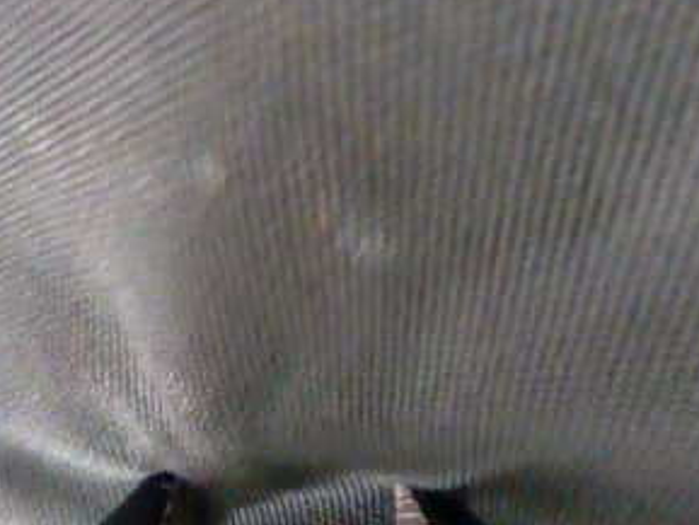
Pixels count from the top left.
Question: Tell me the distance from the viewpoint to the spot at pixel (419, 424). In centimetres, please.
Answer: about 9.3 cm

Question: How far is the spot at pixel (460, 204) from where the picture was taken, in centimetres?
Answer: about 7.8 cm

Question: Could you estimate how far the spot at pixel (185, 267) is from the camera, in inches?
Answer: about 3.5 in

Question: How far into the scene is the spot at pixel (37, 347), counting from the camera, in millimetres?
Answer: about 102 mm

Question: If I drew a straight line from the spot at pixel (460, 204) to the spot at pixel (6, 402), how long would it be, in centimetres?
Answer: about 7.1 cm

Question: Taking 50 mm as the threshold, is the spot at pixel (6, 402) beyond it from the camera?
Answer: yes

